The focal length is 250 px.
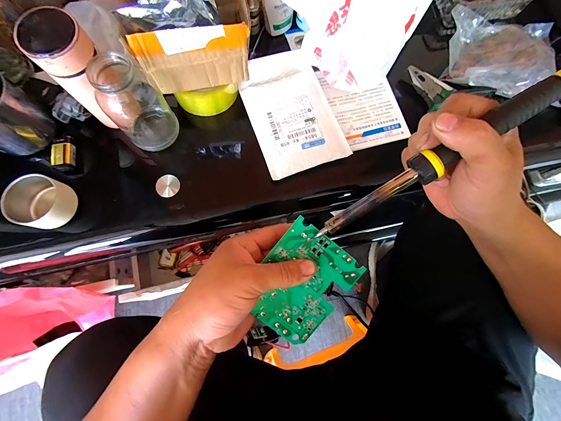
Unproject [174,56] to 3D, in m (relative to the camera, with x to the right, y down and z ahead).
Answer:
(-0.129, -0.187, 0.309)

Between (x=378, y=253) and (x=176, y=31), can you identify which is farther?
(x=378, y=253)

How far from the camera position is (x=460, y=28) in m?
0.408

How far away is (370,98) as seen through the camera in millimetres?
420

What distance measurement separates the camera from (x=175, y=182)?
0.386 meters

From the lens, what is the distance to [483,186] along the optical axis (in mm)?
190

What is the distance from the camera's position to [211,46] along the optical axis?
12.05 inches

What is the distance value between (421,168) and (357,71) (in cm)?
24.4

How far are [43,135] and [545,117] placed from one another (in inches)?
32.91

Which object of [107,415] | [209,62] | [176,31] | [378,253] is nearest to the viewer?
[107,415]

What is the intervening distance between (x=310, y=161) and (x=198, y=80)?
19.1 cm

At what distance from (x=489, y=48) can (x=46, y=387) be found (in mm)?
739

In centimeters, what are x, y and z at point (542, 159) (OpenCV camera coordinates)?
(53.1, -10.3, 51.3)

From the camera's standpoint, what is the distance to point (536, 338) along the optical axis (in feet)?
0.895

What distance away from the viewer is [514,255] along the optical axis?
0.762 ft

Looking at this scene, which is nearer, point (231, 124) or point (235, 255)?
point (235, 255)

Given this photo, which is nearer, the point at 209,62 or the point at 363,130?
the point at 209,62

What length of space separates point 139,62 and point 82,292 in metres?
0.381

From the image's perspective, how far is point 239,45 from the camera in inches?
12.29

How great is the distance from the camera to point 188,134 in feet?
1.534

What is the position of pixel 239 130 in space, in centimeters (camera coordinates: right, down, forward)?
(-7.8, -15.2, 48.0)

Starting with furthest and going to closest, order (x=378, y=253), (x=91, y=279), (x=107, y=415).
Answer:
(x=378, y=253) > (x=91, y=279) > (x=107, y=415)

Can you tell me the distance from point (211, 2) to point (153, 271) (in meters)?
0.541
